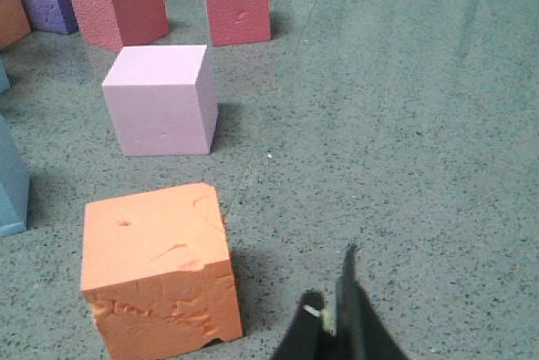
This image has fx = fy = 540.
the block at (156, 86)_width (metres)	0.079
